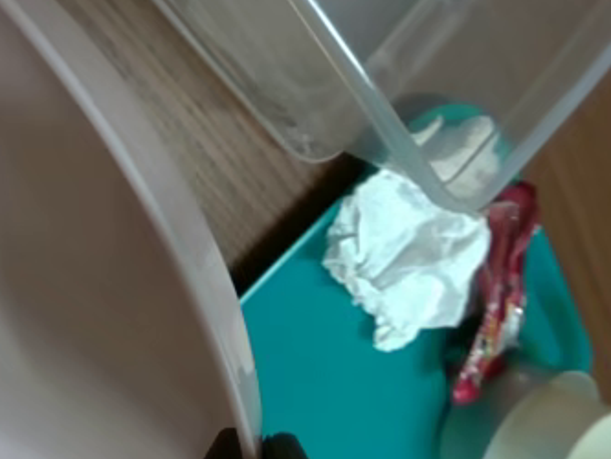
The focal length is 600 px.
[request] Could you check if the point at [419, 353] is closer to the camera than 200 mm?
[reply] no
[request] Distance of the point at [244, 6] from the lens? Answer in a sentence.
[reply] In camera coordinates, the point at [244, 6] has a depth of 234 mm.
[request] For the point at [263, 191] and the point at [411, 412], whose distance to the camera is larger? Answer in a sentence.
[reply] Of the pair the point at [263, 191] and the point at [411, 412], the one farther out is the point at [411, 412].
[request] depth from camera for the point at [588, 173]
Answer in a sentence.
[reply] The range from the camera to the point at [588, 173] is 426 mm.
